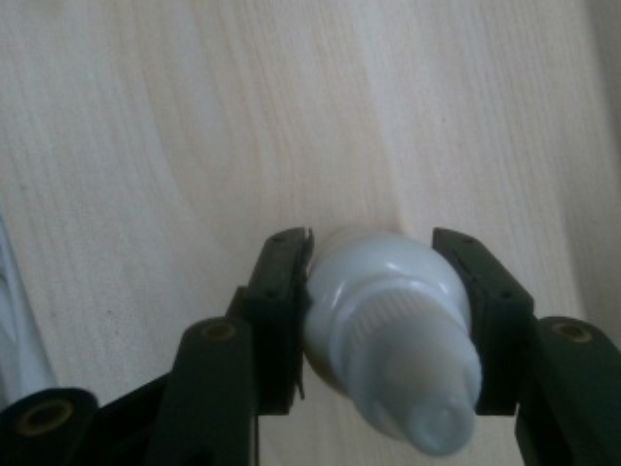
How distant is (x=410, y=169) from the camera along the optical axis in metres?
0.123

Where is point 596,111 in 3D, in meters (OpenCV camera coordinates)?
(0.086, -0.037, 0.122)

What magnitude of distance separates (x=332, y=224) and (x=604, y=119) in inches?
3.46

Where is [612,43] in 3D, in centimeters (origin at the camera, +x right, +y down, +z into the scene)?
(9.0, -5.6, 12.1)

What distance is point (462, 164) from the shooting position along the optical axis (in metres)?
0.123

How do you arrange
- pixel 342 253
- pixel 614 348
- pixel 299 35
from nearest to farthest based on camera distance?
pixel 614 348 → pixel 342 253 → pixel 299 35

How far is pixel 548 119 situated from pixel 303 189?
0.076 m

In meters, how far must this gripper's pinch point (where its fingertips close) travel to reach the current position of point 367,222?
0.016

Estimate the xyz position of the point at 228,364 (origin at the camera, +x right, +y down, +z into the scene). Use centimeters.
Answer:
(-1.2, 2.0, 6.3)

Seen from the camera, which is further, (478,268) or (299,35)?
(299,35)

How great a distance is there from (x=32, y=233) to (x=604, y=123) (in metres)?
0.171

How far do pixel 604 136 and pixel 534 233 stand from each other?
0.118ft

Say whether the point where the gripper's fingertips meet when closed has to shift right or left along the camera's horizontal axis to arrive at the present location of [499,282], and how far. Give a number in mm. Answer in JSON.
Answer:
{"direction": "right", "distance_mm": 22}

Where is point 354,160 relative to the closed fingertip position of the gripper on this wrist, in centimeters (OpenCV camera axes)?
(-0.1, -2.8, 1.0)

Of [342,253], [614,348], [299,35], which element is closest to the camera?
[614,348]

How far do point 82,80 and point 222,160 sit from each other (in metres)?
0.044

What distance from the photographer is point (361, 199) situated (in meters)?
0.123

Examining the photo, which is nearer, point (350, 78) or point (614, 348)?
point (614, 348)

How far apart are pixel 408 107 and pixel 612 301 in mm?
88

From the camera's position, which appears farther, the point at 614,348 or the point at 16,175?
the point at 16,175

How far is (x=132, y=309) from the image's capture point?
0.408ft

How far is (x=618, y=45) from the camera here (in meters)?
0.121

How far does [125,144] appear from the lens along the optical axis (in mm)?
121

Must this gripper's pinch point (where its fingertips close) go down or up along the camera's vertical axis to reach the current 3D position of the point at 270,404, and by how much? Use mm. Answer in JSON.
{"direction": "down", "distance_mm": 25}

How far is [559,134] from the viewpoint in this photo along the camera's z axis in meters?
0.123

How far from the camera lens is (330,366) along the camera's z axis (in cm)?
7.4

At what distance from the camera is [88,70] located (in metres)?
0.119
